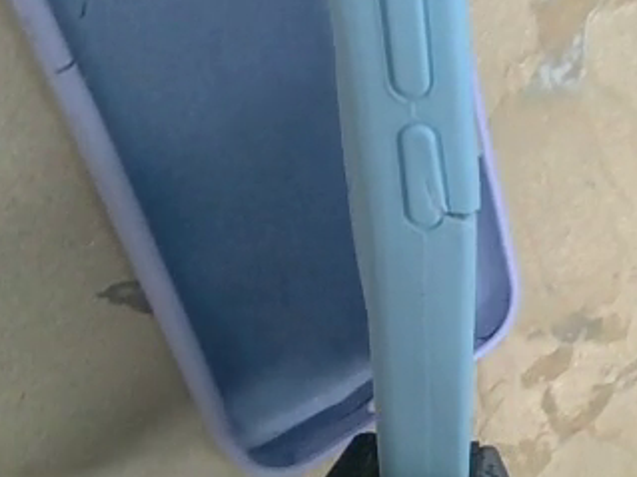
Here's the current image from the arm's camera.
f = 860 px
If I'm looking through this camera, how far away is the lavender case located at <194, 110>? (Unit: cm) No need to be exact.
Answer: 16
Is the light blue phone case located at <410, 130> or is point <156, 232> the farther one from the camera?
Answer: point <156, 232>
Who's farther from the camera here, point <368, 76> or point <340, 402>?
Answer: point <340, 402>
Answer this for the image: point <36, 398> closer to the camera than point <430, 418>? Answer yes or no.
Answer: No
